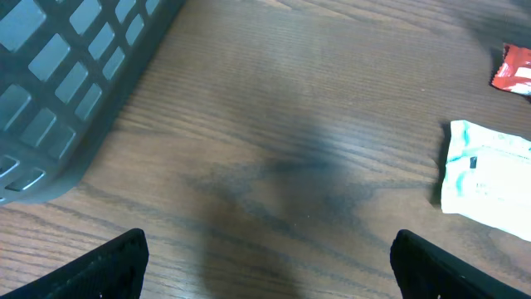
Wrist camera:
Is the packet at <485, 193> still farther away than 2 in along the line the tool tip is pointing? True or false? true
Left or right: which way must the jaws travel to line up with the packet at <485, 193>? right
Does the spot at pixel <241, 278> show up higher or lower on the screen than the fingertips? lower
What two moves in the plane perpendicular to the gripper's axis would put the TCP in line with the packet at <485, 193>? right by 6.7 in, down by 2.0 in
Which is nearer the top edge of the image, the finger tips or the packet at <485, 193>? the packet at <485, 193>
